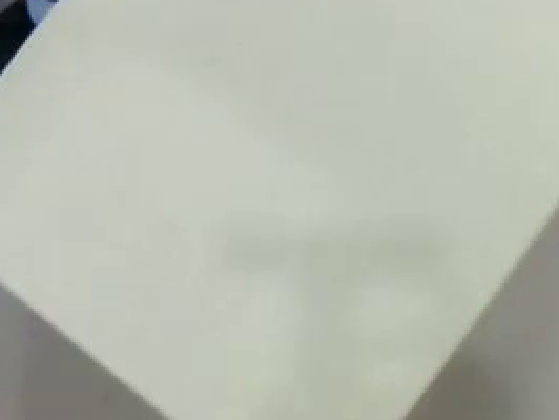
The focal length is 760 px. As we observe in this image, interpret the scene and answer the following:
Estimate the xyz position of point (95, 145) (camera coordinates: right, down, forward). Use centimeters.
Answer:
(-7.3, -2.7, 29.9)

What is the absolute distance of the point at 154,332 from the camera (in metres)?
0.284

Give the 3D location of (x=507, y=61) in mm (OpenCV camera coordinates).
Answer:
(90, -60, 292)

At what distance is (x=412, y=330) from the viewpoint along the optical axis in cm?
27.7

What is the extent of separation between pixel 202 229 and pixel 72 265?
2.11 inches

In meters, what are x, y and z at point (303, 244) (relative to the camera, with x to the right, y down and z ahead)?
(0.009, 0.013, 0.286)

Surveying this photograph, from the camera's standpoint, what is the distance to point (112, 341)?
0.285 metres

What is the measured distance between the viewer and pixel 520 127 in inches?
11.30

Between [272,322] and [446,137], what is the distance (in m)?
0.097

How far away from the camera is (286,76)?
11.71 inches

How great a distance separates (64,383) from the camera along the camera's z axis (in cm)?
40.8

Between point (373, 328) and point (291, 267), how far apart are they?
0.038 m

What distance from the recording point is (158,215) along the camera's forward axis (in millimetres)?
292

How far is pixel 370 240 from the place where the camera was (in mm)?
284

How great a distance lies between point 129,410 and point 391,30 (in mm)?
245

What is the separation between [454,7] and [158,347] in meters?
0.178

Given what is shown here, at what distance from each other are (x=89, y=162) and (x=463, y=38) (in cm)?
15.6

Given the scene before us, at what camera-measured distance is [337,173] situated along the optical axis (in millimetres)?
289
